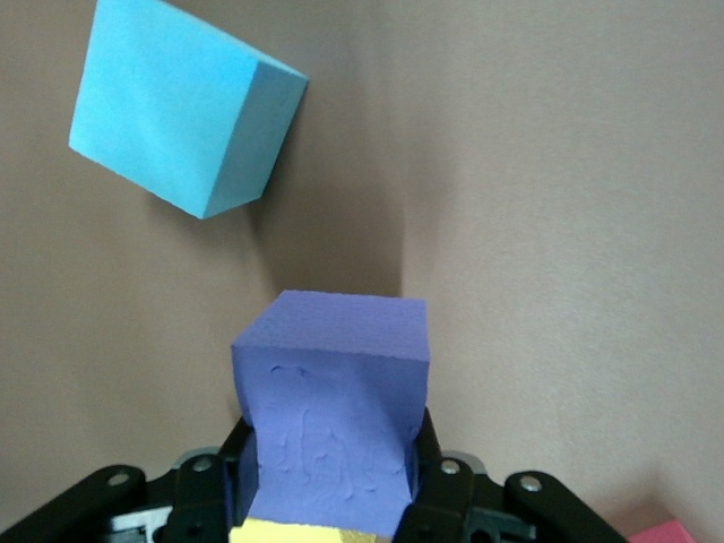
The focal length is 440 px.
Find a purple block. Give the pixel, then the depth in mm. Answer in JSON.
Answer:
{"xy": [332, 420], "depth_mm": 130}

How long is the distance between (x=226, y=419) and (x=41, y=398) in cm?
13.2

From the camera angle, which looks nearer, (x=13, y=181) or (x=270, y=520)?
(x=270, y=520)

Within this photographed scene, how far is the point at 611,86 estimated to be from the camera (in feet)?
0.582

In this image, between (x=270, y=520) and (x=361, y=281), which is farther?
(x=361, y=281)

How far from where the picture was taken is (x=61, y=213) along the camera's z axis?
0.789ft

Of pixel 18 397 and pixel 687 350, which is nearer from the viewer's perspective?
pixel 687 350

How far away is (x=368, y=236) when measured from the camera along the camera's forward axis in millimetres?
216

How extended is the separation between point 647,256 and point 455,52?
4.88 inches

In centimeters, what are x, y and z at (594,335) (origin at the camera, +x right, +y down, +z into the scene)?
(11.1, 2.9, 21.2)

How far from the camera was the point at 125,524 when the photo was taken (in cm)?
10.2

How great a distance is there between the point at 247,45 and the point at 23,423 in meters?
0.295

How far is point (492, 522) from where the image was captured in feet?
0.339

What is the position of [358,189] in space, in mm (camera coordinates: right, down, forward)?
(-4, -41, 209)

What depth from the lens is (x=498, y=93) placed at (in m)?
0.186

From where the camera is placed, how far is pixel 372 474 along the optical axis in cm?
13.3

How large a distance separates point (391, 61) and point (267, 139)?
63 mm

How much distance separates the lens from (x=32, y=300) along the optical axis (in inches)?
10.37
